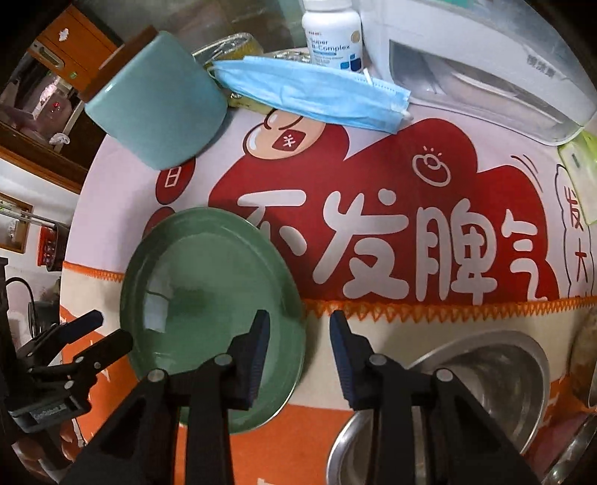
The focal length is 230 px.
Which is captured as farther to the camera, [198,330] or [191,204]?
[191,204]

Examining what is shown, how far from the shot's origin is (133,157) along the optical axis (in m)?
0.232

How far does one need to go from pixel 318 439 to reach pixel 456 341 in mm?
123

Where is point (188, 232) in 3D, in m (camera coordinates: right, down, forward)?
(-0.089, -0.019, 0.168)

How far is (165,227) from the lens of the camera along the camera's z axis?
0.167 metres

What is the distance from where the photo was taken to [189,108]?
0.149 m

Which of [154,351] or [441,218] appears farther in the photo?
[154,351]

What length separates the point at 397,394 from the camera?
0.188 feet

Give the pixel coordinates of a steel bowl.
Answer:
(485, 373)

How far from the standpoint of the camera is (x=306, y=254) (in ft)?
0.512

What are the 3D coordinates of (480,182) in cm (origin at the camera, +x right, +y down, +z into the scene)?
(14.8, -6.0, 13.5)

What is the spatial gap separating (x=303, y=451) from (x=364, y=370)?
12.5 centimetres

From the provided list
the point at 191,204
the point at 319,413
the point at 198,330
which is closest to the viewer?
the point at 319,413

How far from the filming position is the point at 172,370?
0.515 feet

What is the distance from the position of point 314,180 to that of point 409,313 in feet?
0.384

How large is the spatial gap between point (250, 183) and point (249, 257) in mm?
64

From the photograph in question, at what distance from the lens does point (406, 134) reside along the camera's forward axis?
0.155 meters

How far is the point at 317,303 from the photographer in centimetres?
14.8
